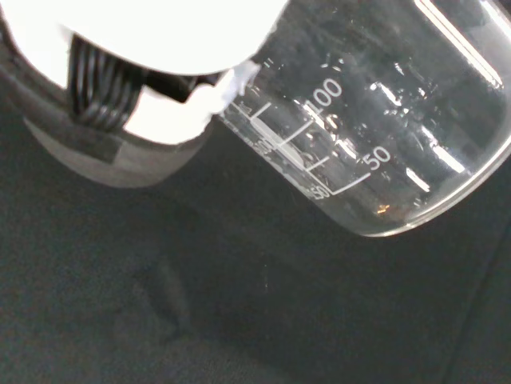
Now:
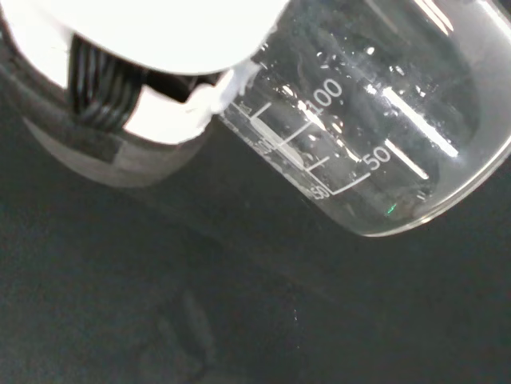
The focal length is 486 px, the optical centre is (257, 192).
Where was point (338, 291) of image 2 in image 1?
[307, 260]
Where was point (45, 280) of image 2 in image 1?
[15, 243]
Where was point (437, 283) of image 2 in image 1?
[397, 254]
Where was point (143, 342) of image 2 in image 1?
[117, 307]
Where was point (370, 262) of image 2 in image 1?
[339, 233]
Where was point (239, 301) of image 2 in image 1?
[213, 268]
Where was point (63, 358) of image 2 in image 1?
[35, 321]
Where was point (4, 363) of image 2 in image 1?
out of view
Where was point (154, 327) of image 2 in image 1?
[128, 292]
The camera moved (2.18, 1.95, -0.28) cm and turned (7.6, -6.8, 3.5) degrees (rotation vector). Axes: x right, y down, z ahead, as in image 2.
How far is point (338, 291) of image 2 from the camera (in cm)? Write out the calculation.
In image 1: (307, 260)
Lens distortion: small
Without the rotation = (307, 260) rotated by (-7.6, 6.8, -3.5) degrees = (375, 324)
Parallax in x = 375 - 338 = 37 px
Pixels from centre = 375 - 257 = 118 px
Depth = (focal length · move right - pixels from centre · move ahead) / parallax = (486 · 2.18 - 118 · (-0.28)) / 37 = (1059.48 - (-33.04)) / 37 = 1092.52 / 37 = 29.5 cm
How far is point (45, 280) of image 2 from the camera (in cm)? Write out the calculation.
In image 1: (15, 243)
Lens distortion: small
Without the rotation = (15, 243) rotated by (-7.6, 6.8, -3.5) degrees = (84, 318)
Parallax in x = 84 - 45 = 39 px
Pixels from centre = 84 - 257 = -173 px
Depth = (focal length · move right - pixels from centre · move ahead) / parallax = (486 · 2.18 - (-173) · (-0.28)) / 39 = (1059.48 - 48.44) / 39 = 1011.04 / 39 = 25.9 cm
